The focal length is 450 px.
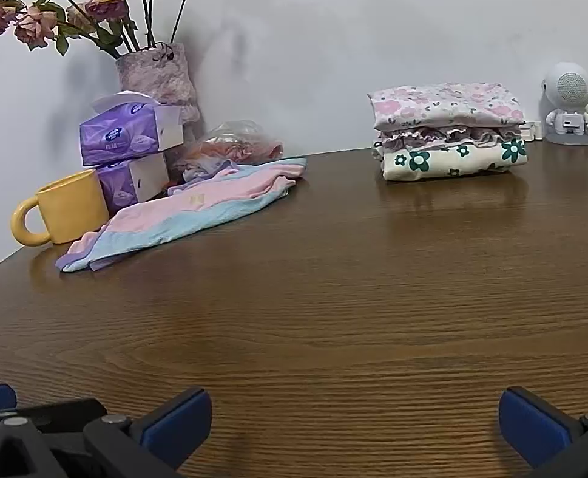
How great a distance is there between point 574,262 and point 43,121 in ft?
3.518

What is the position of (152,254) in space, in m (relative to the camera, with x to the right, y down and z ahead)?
(-0.143, 0.014, 0.440)

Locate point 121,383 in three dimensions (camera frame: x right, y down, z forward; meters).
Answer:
(-0.102, 0.080, 0.239)

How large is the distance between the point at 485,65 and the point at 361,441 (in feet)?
2.248

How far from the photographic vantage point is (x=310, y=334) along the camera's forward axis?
0.250 meters

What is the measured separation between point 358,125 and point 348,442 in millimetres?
661

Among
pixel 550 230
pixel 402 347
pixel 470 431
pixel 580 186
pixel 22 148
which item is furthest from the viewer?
pixel 22 148

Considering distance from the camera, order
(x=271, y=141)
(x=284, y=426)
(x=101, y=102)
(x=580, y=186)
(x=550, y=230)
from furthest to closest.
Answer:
(x=271, y=141) → (x=101, y=102) → (x=580, y=186) → (x=550, y=230) → (x=284, y=426)

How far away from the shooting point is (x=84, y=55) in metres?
0.847

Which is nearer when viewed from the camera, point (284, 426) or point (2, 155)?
point (284, 426)

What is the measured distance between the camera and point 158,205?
0.552 metres

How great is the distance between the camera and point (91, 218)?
57.4cm

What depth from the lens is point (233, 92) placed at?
799 mm

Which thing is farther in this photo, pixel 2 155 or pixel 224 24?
pixel 2 155

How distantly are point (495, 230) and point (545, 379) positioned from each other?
0.604 ft

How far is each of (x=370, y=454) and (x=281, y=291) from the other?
158 millimetres

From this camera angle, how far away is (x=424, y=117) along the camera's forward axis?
0.469 metres

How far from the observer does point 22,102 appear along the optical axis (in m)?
0.930

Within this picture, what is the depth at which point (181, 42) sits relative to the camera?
0.788 m

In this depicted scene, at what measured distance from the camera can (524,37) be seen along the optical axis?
629 millimetres

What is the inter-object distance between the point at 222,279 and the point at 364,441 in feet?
0.670

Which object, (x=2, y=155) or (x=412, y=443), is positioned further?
(x=2, y=155)

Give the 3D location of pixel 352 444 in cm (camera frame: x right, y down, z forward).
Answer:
(2.2, 8.2, 16.7)
